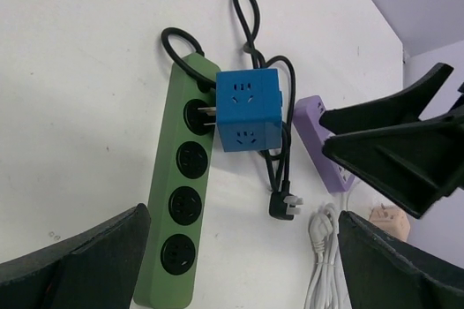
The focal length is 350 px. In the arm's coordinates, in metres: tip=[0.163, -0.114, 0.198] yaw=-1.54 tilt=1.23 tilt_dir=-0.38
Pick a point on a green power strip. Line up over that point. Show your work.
Green power strip: at (166, 279)
Where the gripper would land: (68, 220)
Gap right in the picture ≈ 0.074 m
Gap up in the picture ≈ -0.049 m
Picture right, in the arm's axes = (cos(yaw), sin(yaw)) = (cos(-1.54), sin(-1.54)) = (0.031, -1.000)
Picture up, in the arm's axes = (-sin(yaw), cos(yaw)) = (1.000, 0.031)
Move = gap right × picture right + gap up × picture up = 0.074 × (0.031, -1.000) + (-0.049) × (1.000, 0.031) = (-0.047, -0.076) m
Target = tip + move = (0.163, -0.114) + (-0.047, -0.076) = (0.116, -0.190) m
Length of the move = √((-0.047)² + (-0.076)²) = 0.089 m
Lined up before moving (within 0.02 m)? 0.089 ≥ 0.02, so no
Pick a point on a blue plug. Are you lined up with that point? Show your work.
Blue plug: at (249, 94)
Where the gripper would land: (68, 220)
Gap right in the picture ≈ 0.110 m
Gap up in the picture ≈ 0.116 m
Picture right, in the arm's axes = (cos(yaw), sin(yaw)) = (cos(-1.54), sin(-1.54)) = (0.031, -1.000)
Picture up, in the arm's axes = (-sin(yaw), cos(yaw)) = (1.000, 0.031)
Move = gap right × picture right + gap up × picture up = 0.110 × (0.031, -1.000) + 0.116 × (1.000, 0.031) = (0.119, -0.106) m
Target = tip + move = (0.163, -0.114) + (0.119, -0.106) = (0.282, -0.220) m
Length of the move = √(0.119² + (-0.106)²) = 0.159 m
Lined up (within 0.02 m)? 0.159 ≥ 0.02, so no
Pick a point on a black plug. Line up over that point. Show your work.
Black plug: at (284, 203)
Where the gripper would land: (68, 220)
Gap right in the picture ≈ 0.254 m
Gap up in the picture ≈ 0.029 m
Picture right, in the arm's axes = (cos(yaw), sin(yaw)) = (cos(-1.54), sin(-1.54)) = (0.031, -1.000)
Picture up, in the arm's axes = (-sin(yaw), cos(yaw)) = (1.000, 0.031)
Move = gap right × picture right + gap up × picture up = 0.254 × (0.031, -1.000) + 0.029 × (1.000, 0.031) = (0.037, -0.253) m
Target = tip + move = (0.163, -0.114) + (0.037, -0.253) = (0.200, -0.367) m
Length of the move = √(0.037² + (-0.253)²) = 0.256 m
Lined up before moving (within 0.02 m)? 0.256 ≥ 0.02, so no
